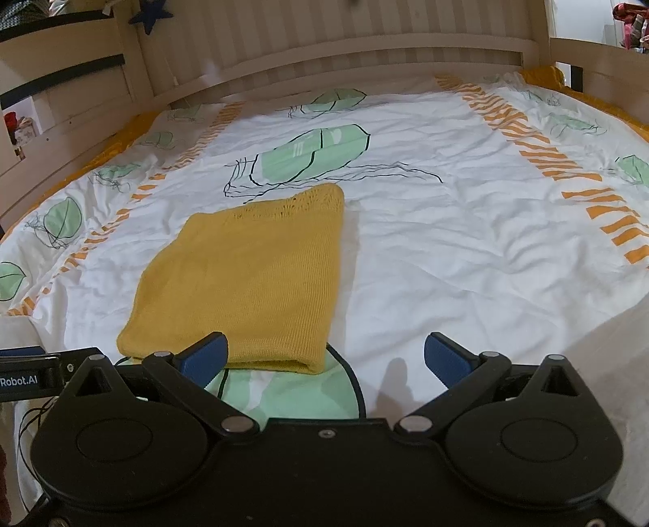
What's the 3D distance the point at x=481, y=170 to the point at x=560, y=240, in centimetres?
17.6 centimetres
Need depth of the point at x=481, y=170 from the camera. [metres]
0.365 metres
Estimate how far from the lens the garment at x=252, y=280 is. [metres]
0.238 metres
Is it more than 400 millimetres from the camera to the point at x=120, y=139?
Yes
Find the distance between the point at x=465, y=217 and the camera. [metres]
0.288 metres
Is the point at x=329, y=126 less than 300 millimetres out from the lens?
No
